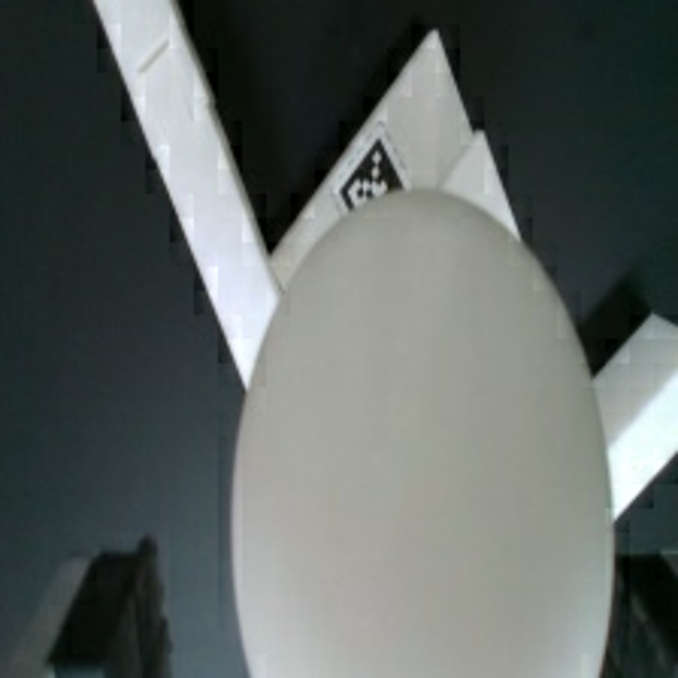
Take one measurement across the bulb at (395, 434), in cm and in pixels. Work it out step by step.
Physical size ≈ 5.9 cm
Edge pixels: (240, 434), (603, 434)
Size in the image = 603 - 240 = 363 px
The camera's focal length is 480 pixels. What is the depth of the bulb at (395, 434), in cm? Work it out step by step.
Distance from the camera = focal length · physical size / size in the image = 480 · 5.9 / 363 = 7.8 cm
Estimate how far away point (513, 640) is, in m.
0.071
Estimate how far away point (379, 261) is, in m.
0.081
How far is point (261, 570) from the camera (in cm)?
7.6
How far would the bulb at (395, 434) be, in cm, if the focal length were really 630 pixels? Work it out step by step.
Distance from the camera = focal length · physical size / size in the image = 630 · 5.9 / 363 = 10.2 cm
